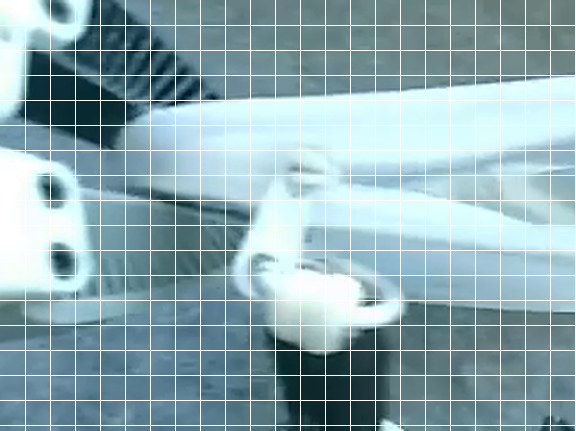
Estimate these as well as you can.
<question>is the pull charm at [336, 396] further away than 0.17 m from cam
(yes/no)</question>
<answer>no</answer>
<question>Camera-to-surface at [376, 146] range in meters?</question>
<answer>0.158</answer>
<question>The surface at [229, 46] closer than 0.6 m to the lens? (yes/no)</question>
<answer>yes</answer>
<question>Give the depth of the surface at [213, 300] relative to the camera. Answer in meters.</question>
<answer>0.309</answer>
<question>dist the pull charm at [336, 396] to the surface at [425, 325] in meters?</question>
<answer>0.174</answer>
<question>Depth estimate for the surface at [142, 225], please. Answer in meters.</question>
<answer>0.151</answer>
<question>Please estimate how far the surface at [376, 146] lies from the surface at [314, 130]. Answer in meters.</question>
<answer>0.013</answer>
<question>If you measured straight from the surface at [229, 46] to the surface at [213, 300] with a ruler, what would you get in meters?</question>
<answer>0.144</answer>
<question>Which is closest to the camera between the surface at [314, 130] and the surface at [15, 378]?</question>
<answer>surface at [314, 130]</answer>
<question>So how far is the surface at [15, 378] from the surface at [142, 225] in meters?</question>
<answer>0.164</answer>
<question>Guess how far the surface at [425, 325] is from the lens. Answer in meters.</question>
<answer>0.303</answer>
